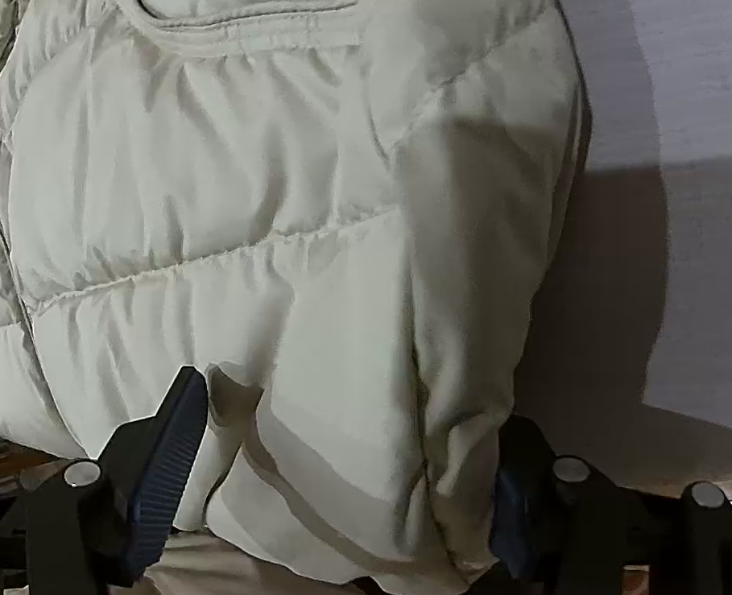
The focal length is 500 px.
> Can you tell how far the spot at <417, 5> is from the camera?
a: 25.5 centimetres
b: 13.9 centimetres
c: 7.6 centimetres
c
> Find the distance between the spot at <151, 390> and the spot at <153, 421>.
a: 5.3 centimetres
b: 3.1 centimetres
a
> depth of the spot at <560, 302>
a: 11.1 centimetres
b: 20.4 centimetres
a
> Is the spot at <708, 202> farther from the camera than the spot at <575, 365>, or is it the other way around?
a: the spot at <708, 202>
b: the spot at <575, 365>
b
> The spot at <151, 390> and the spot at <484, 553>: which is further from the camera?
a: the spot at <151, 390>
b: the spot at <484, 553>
a
